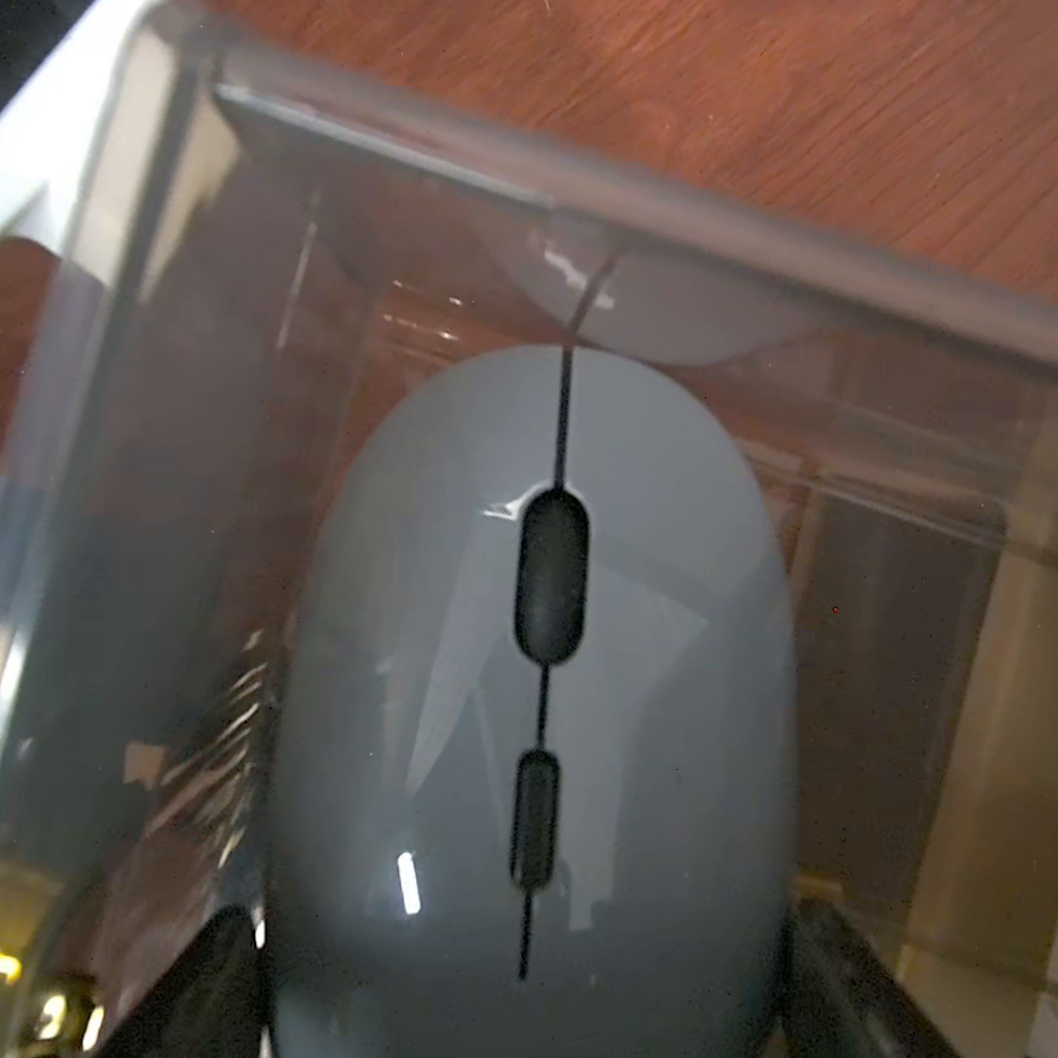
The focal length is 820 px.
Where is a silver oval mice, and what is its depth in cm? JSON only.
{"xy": [524, 900], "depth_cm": 7.8}
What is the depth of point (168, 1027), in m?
0.072
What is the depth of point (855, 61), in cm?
19.6
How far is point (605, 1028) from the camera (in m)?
0.079
